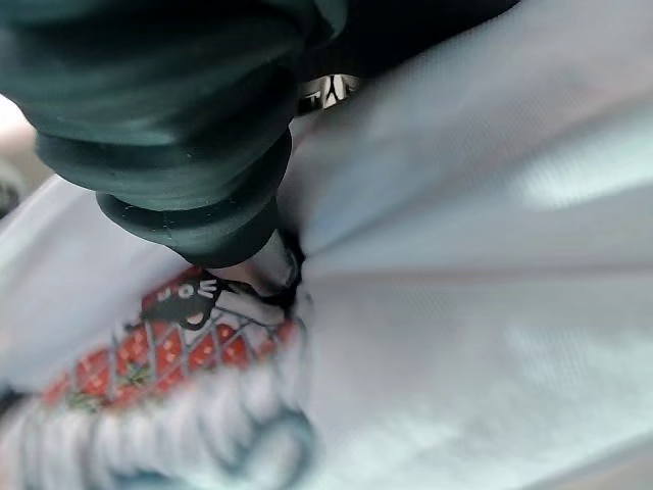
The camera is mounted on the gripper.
For this image, determine the depth of the spot at pixel (x=572, y=290).
(A) 11cm (B) 8cm
B
Distance, the spot at pixel (x=636, y=225) to the spot at pixel (x=98, y=29)?
(A) 17cm (B) 26cm (C) 11cm
C
How far does the camera sit from the spot at pixel (x=613, y=274)?
(A) 3cm (B) 7cm (C) 2cm (D) 5cm
B
Estimate how far from the lens the spot at pixel (x=560, y=39) is.
(A) 15cm (B) 8cm
B
How far back from the lens is the spot at pixel (x=636, y=225)?
(A) 32cm (B) 4cm (C) 15cm (D) 7cm
D
